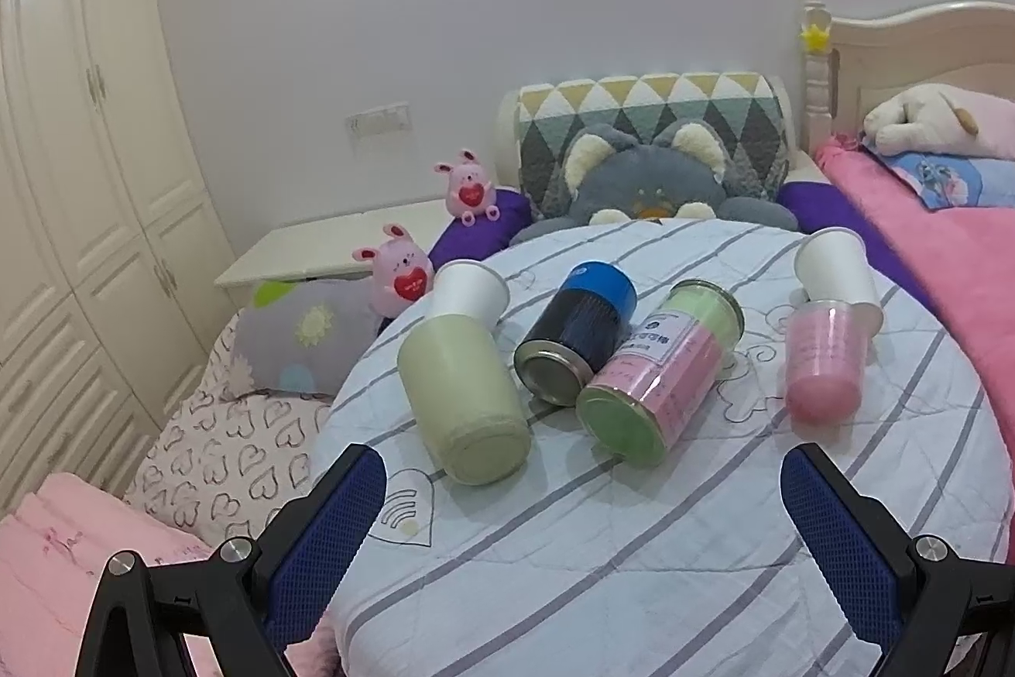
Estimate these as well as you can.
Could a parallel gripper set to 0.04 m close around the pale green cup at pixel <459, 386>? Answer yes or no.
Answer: no
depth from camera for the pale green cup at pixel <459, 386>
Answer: 29 cm
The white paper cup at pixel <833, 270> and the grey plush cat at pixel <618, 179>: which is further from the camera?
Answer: the grey plush cat
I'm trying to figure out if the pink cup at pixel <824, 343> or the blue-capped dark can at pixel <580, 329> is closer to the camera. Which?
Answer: the pink cup
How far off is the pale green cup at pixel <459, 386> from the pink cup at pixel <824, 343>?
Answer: 23 cm
